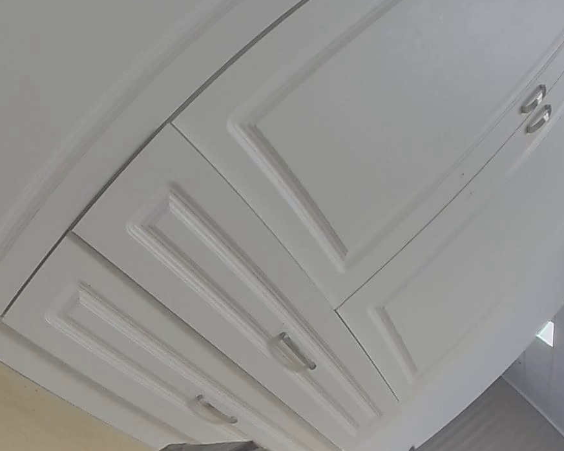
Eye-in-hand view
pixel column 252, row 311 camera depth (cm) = 50.2
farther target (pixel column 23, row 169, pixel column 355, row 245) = pixel column 355, row 245
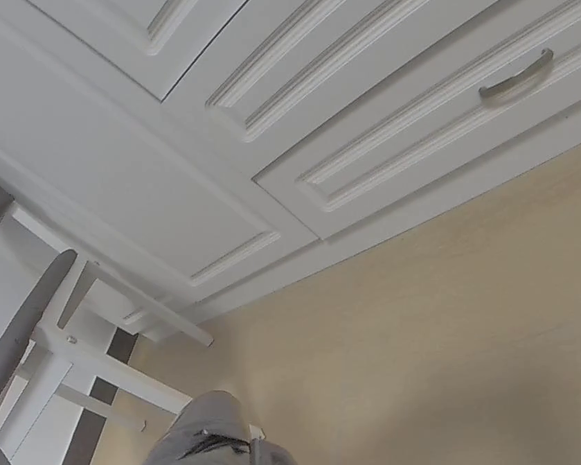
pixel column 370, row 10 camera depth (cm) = 37.5
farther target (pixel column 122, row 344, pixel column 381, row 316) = pixel column 122, row 344
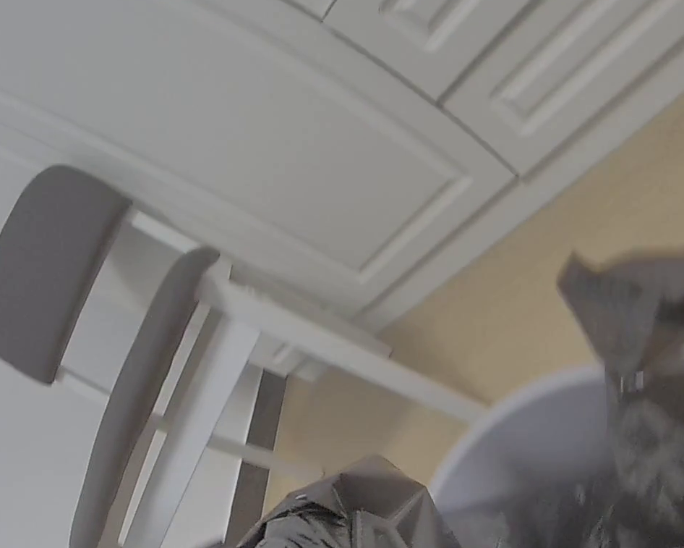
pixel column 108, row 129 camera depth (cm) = 55.1
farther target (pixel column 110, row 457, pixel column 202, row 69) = pixel column 202, row 69
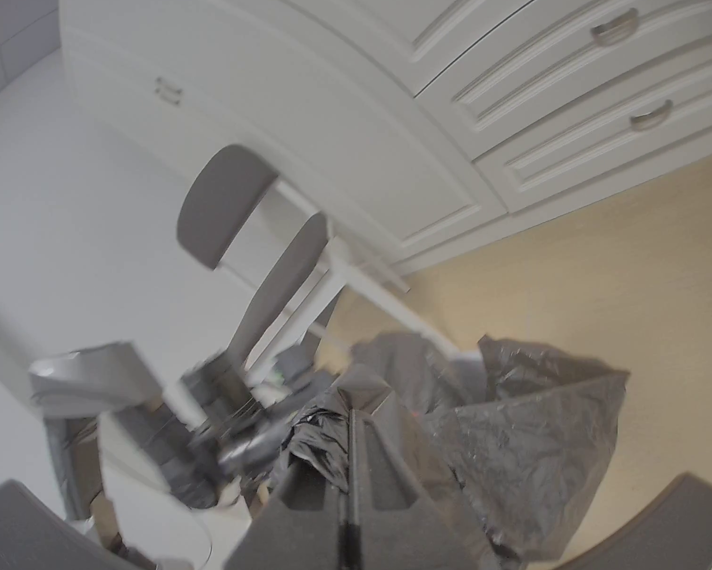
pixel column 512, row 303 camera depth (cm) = 51.4
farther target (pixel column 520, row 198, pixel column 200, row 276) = pixel column 200, row 276
